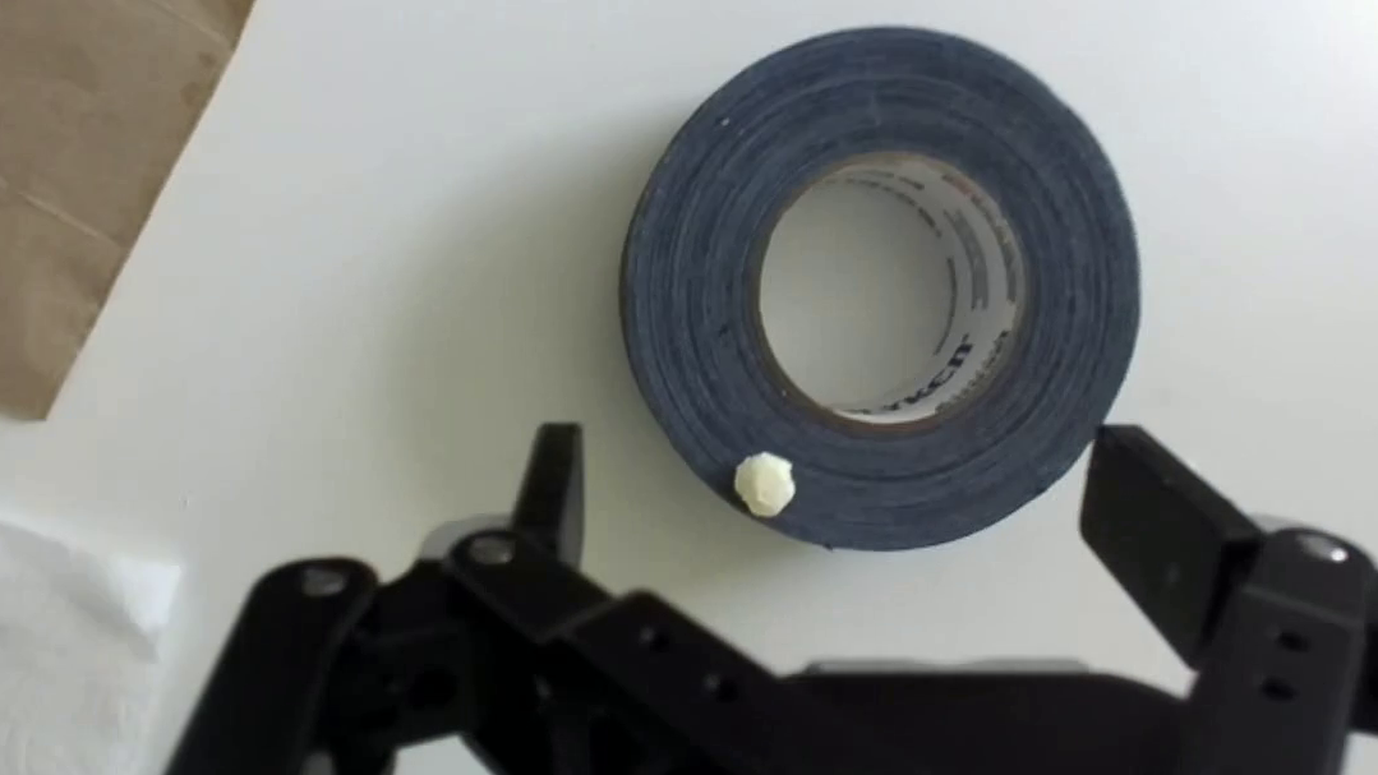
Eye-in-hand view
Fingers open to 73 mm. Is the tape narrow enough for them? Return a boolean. false
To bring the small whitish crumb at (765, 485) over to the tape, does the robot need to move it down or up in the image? up
